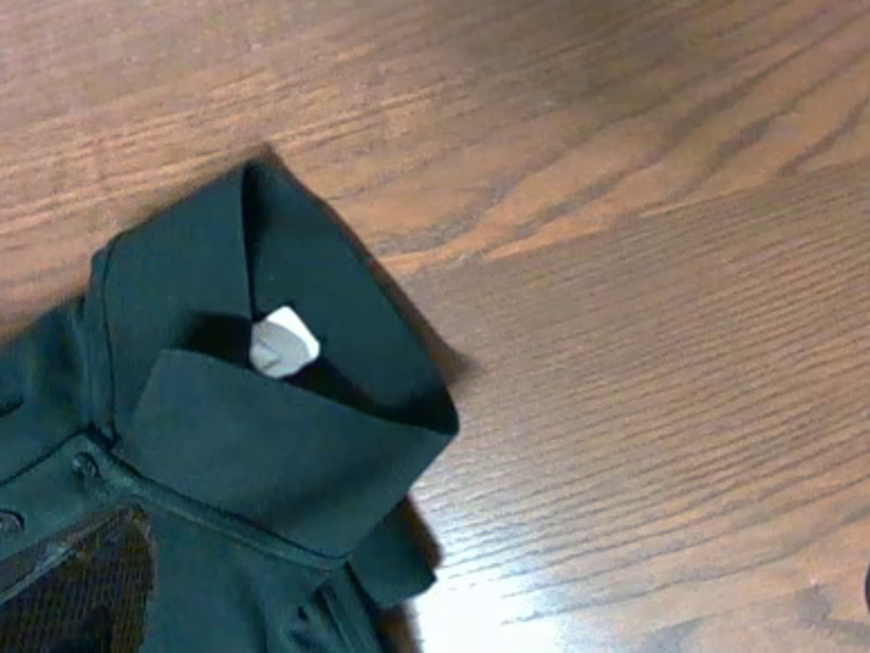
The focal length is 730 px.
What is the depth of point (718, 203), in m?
0.338
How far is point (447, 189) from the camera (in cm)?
34.4
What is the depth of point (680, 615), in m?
0.322
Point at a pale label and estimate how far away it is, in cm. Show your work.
Location: (276, 342)
Edges: (263, 316), (297, 372)
Size in the image = √((297 − 263)² + (372 − 316)²) = 66 px
Actual size ≈ 2.9 cm
Distance from the camera = focal length × actual size / size in the image = 730 × 2.9 / 66 = 32.1 cm
